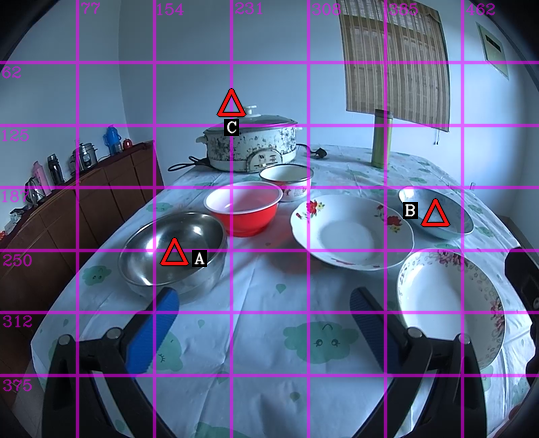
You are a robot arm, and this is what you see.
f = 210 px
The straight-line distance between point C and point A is 195.5 cm.
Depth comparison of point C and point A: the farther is point C.
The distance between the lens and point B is 31.5 cm.
